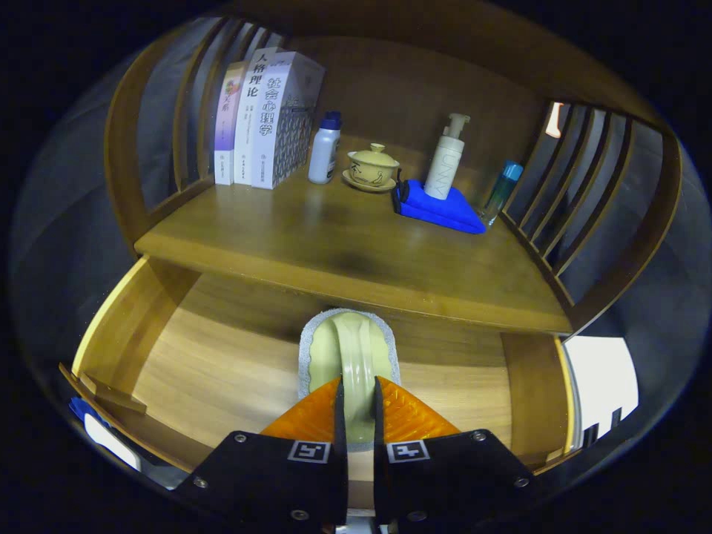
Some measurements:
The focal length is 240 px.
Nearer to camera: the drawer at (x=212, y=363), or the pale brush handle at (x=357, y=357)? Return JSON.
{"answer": "pale brush handle"}
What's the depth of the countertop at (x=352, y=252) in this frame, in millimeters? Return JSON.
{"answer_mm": 245}
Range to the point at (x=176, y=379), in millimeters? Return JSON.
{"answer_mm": 194}
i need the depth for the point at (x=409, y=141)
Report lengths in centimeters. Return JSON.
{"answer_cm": 39.9}
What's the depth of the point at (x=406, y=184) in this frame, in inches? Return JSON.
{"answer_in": 15.7}
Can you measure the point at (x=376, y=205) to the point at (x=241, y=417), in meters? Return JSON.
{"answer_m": 0.353}
